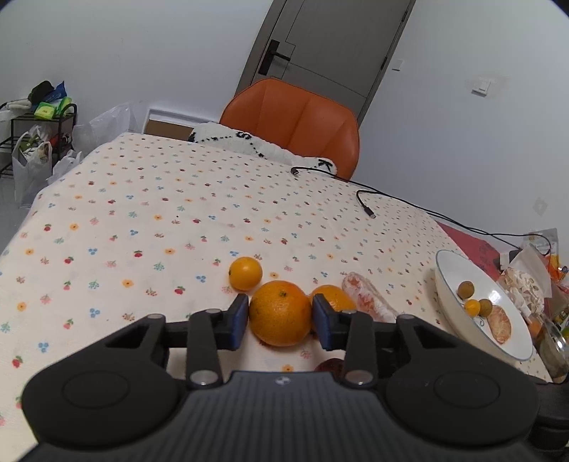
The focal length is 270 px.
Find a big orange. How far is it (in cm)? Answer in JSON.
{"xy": [279, 308], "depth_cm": 14.6}
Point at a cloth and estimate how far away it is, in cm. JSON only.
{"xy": [210, 133], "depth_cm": 73.7}
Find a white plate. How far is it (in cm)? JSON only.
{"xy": [455, 268], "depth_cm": 33.4}
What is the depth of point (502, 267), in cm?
55.8
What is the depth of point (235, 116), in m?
0.785
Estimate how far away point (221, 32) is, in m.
1.145
